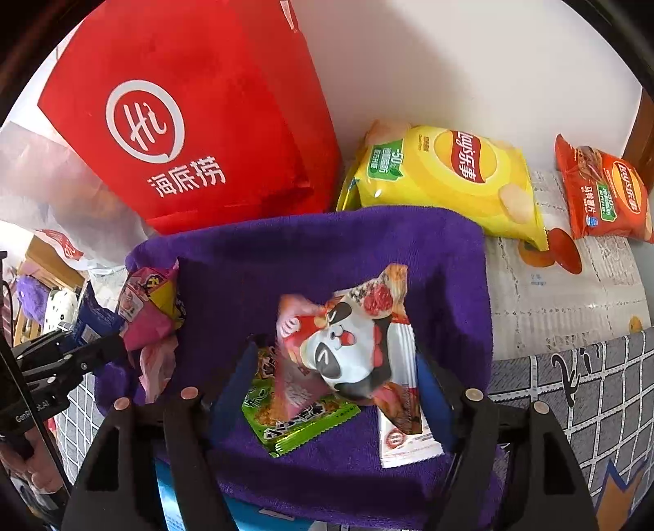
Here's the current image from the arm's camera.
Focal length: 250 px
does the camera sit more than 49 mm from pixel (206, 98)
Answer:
Yes.
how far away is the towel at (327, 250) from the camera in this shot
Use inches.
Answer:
7.8 in.
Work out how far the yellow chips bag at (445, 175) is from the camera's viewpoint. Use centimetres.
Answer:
17.6 cm.
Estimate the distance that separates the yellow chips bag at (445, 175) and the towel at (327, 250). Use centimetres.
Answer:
11.5 cm.
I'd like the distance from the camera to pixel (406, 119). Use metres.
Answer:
0.216 m.
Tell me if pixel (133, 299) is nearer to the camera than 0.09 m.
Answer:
No.
